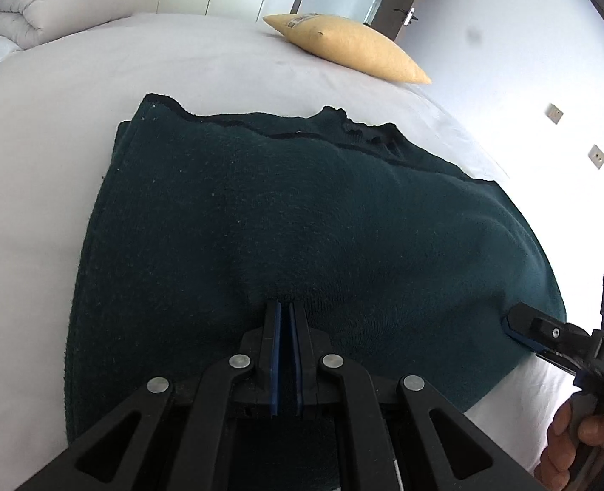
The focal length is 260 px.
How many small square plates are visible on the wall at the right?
There are two small square plates on the wall.
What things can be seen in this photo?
A dark green garment on a white bed, a yellow pillow, pale bedding, wall sockets or switches, part of a door, a black gripper and a hand holding a black device.
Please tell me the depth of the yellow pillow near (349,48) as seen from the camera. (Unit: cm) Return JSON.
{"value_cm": 55.6}
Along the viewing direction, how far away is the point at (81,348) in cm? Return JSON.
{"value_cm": 6.9}
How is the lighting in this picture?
Bright on the bedding and walls
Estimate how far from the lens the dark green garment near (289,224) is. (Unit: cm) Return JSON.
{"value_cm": 14.0}
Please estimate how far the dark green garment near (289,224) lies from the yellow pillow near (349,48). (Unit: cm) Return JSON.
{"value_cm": 68.1}
